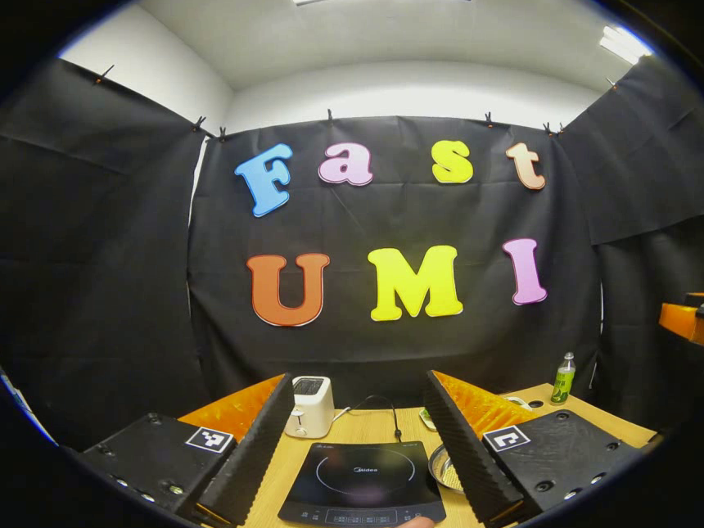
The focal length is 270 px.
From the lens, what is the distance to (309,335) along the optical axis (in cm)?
89.2

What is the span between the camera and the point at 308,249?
972mm

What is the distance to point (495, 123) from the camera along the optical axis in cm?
110.8

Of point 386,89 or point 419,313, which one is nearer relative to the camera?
point 419,313

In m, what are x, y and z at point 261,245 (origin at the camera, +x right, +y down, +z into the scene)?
(-0.351, -0.082, 0.969)

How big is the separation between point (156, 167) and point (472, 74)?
263.8cm

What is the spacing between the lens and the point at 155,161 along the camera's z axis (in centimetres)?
75.6

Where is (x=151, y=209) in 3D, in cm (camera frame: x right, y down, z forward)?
(-75.2, -22.9, 74.7)

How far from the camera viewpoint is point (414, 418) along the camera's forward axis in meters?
0.666

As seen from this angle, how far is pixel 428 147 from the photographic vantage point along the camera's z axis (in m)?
1.079

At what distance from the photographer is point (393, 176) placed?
1.044 metres

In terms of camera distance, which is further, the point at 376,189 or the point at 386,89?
the point at 386,89

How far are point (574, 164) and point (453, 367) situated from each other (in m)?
1.359

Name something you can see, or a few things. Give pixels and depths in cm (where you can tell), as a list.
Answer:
- small green bottle (564, 381): 50.4 cm
- flat black induction cooktop (361, 485)
- white toaster (310, 407): 54.5 cm

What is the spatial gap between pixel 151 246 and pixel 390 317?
923mm

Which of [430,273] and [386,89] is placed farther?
[386,89]

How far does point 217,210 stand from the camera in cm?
99.7

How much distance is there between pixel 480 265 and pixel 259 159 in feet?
3.603
